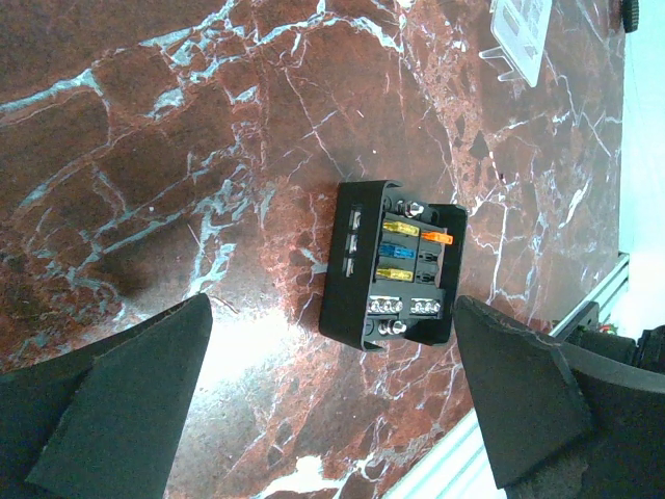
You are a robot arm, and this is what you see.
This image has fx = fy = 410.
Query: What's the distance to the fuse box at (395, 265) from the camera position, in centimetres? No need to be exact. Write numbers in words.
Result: Twenty-two centimetres.
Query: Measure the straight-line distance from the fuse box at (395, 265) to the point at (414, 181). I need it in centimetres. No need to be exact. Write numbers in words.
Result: Seven centimetres.
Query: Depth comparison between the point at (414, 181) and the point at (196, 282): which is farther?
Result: The point at (414, 181).
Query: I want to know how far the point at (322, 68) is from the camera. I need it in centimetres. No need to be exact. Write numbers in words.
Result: Twenty-one centimetres.
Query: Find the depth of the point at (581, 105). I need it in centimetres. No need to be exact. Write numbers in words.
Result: Forty-seven centimetres.
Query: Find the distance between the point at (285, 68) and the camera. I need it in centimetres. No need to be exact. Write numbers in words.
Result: Nineteen centimetres.
